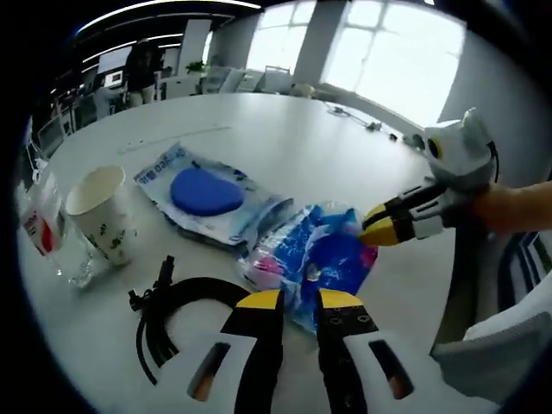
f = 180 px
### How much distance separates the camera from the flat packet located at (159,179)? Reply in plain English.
The flat packet located at (159,179) lies at roughly 205 mm from the camera.

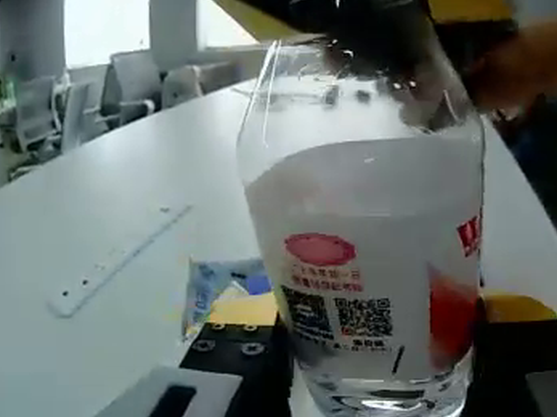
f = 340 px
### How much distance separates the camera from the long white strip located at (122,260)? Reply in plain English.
The long white strip located at (122,260) lies at roughly 434 mm from the camera.

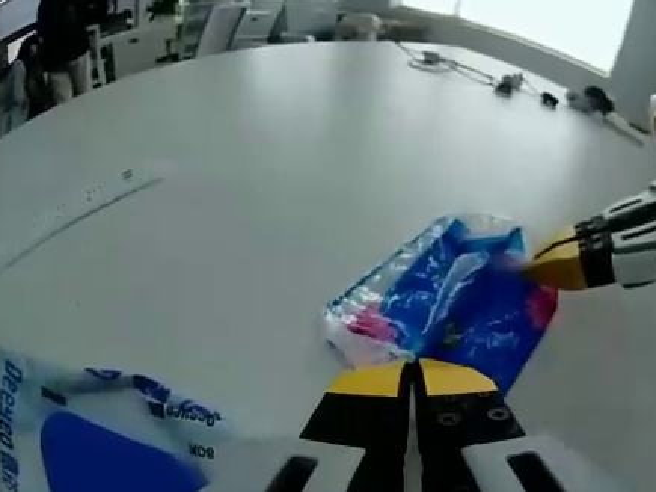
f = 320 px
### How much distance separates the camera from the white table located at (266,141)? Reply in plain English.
The white table located at (266,141) lies at roughly 345 mm from the camera.

